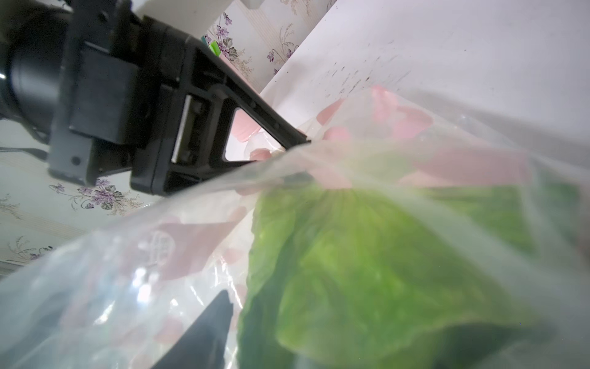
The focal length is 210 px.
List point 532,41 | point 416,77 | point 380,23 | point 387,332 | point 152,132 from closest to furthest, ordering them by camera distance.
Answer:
point 387,332, point 152,132, point 532,41, point 416,77, point 380,23

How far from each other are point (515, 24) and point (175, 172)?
26.7 cm

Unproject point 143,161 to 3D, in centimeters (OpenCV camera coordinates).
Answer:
(-7.1, -0.9, 9.5)

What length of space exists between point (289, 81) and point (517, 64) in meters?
0.334

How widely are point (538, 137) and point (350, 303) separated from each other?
0.141 metres

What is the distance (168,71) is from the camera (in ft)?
0.299

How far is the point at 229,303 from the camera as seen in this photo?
0.091 metres

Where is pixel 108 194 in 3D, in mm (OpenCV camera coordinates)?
(-478, 26, 522)

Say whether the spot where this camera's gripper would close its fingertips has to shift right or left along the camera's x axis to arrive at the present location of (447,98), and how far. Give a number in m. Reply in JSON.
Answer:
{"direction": "right", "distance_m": 0.122}

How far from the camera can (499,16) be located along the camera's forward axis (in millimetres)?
177

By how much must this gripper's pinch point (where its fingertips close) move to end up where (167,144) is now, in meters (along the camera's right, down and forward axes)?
(-0.062, -0.068, 0.002)

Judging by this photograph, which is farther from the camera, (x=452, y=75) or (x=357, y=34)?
(x=357, y=34)

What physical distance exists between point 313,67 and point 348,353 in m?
0.384

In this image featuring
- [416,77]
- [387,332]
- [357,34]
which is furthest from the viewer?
[357,34]

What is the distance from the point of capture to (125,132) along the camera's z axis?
0.281ft

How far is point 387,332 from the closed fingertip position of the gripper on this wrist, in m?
0.039

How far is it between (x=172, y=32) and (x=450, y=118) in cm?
18.6

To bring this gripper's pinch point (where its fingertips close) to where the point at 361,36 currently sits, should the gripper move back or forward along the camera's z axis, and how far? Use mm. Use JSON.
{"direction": "forward", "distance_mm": 219}

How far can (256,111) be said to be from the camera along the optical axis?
0.107 meters

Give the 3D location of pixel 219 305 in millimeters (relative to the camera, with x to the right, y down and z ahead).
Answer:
(-31, 46, 83)

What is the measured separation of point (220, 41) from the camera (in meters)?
0.472

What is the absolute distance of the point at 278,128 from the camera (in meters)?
0.115

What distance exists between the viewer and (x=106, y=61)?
8.2 centimetres

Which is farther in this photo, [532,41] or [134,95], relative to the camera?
[532,41]

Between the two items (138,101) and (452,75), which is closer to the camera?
(138,101)

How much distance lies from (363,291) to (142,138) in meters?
0.115

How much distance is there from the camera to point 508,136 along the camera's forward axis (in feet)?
0.422
